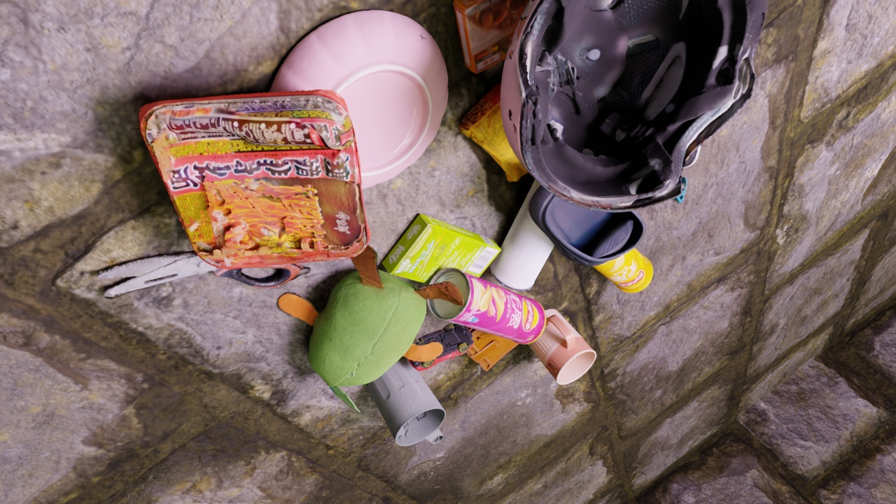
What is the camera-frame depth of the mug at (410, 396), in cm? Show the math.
Opposite edges: (387, 370), (436, 443)
Real size parallel to the image plane ≈ 13.4 cm
Apparent size = √((436 − 387)² + (443 − 370)²) = 88 px
Focal length ≈ 640 px
Distance from the camera = focal length × real size ÷ apparent size = 640 × 13.4 ÷ 88 = 97.5 cm
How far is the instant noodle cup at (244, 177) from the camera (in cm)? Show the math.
Opposite edges: (145, 144), (356, 145)
Real size parallel to the image plane ≈ 18.5 cm
Apparent size = √((356 − 145)² + (145 − 144)²) = 211 px
Distance from the camera = focal length × real size ÷ apparent size = 640 × 18.5 ÷ 211 = 56.1 cm
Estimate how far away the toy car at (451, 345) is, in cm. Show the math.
Opposite edges: (409, 361), (472, 335)
Real size parallel to the image plane ≈ 10.2 cm
Apparent size = √((472 − 409)² + (361 − 335)²) = 68 px
Distance from the camera = focal length × real size ÷ apparent size = 640 × 10.2 ÷ 68 = 96.0 cm
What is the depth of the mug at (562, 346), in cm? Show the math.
Opposite edges: (545, 310), (592, 364)
Real size parallel to the image plane ≈ 12.3 cm
Apparent size = √((592 − 545)² + (364 − 310)²) = 72 px
Distance from the camera = focal length × real size ÷ apparent size = 640 × 12.3 ÷ 72 = 109.3 cm
